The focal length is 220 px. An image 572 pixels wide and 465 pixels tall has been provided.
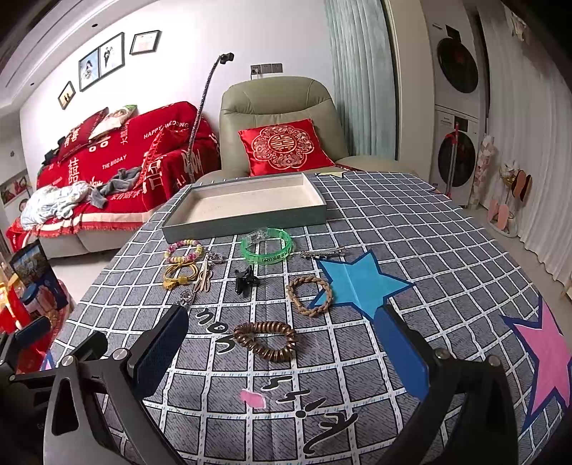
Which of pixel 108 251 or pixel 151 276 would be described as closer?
pixel 151 276

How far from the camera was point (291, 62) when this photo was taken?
53.02 inches

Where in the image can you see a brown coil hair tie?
(266, 340)

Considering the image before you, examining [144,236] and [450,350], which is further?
[144,236]

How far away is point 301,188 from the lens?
1.721 ft

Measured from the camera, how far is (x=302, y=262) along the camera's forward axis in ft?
0.96

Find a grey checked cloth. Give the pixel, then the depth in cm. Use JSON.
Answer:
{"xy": [411, 228], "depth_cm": 33.7}

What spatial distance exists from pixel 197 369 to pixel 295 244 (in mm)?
222

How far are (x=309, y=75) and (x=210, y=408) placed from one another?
2.01 m

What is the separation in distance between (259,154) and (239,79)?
1010 mm

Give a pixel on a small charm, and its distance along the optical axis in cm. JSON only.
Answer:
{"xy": [185, 297], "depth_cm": 25.1}

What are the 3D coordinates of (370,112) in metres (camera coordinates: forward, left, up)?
(1.015, -0.514, 0.753)

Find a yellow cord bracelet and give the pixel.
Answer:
(179, 275)

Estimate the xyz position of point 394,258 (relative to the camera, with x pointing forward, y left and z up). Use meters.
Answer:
(0.280, -0.161, -0.020)

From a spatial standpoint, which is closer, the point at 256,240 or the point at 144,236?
the point at 256,240

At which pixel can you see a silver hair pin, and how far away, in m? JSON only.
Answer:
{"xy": [322, 253], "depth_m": 0.300}

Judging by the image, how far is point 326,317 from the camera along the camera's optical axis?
8.48 inches

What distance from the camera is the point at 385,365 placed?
15.8 cm

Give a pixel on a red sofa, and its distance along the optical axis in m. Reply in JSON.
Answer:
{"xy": [118, 160], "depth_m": 1.371}

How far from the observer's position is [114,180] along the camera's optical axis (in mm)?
1037

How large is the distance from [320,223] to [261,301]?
0.19 meters

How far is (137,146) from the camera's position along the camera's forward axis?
53.32 inches

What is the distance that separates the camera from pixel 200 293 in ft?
0.85
